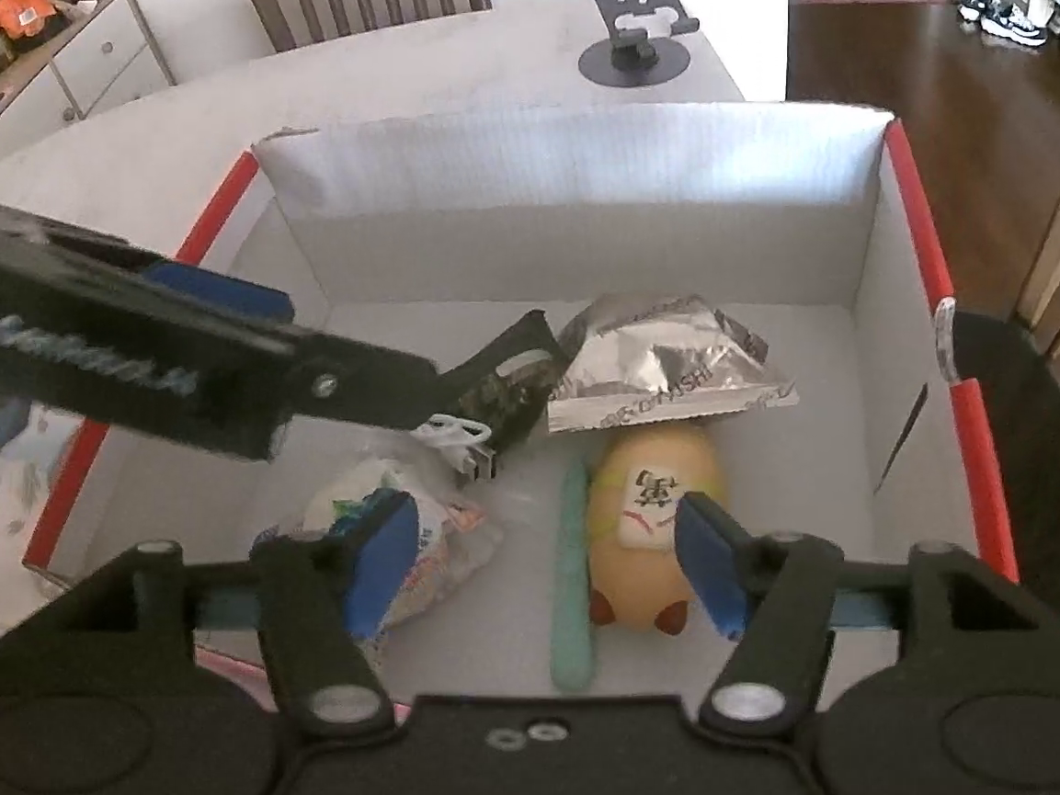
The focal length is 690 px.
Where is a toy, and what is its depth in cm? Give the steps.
Pixel: (648, 482)
Edge pixels: (638, 628), (665, 423)
Apparent size = √((665 - 638)² + (628 - 423)²) = 207 px
Physical size ≈ 7.0 cm
Distance = focal length × physical size / apparent size = 690 × 7.0 / 207 = 23.3 cm
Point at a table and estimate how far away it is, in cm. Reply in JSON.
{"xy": [442, 59], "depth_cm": 52.7}
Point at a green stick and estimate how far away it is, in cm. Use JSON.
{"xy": [572, 584], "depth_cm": 24.1}
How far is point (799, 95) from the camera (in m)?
1.685
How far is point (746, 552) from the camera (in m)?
0.097
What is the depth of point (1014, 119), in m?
1.523
